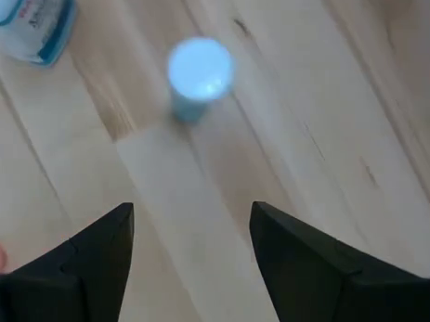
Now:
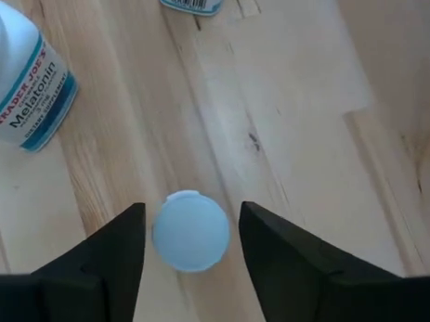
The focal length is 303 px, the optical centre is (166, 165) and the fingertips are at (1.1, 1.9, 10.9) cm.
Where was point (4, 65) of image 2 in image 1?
out of view
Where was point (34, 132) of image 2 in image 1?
[48, 40]
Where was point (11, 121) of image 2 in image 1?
[30, 18]
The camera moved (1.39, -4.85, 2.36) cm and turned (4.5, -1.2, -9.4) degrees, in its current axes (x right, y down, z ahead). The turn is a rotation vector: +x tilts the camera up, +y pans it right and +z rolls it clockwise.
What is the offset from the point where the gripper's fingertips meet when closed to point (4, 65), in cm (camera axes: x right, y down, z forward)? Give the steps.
In image 1: out of view, so can't triangulate
Depth by eye ≈ 10.2 cm
Right of the camera = (x − centre x) × depth ÷ focal length = (4 − 166) × 10.2 ÷ 303 = -5.5 cm
Down from the camera = (y − centre y) × depth ÷ focal length = (65 − 165) × 10.2 ÷ 303 = -3.4 cm
Offset = (right, down, depth) − fingertips = (-5.5, -3.4, 10.2) − (1.1, 1.9, 10.9) = (-6.6, -5.3, -0.7) cm
Between the fingers? no
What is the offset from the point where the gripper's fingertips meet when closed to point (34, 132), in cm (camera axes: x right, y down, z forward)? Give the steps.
In image 1: (48, 40)
Lens distortion: small
Corrected for the turn = (48, 40) rotated by (-4.5, 1.2, 9.4) degrees = (78, 51)
Disparity in y = 51 − 132 = -81 px
Pixels from centre = 51 − 165 = -114 px
Depth = (focal length × move down − pixels from centre × move ahead) ÷ disparity = (303 × (-4.85) − (-114) × 2.36) ÷ (-81) = (-1469.55 − (-269.04)) ÷ (-81) = -1200.51 ÷ (-81) = 14.8 cm
Right of the camera = (x − centre x) × depth ÷ focal length = (34 − 166) × 14.8 ÷ 303 = -6.4 cm
Down from the camera = (y − centre y) × depth ÷ focal length = (132 − 165) × 14.8 ÷ 303 = -1.6 cm
Offset = (right, down, depth) − fingertips = (-6.4, -1.6, 14.8) − (1.1, 1.9, 10.9) = (-7.5, -3.5, 3.9) cm
Between the fingers? no
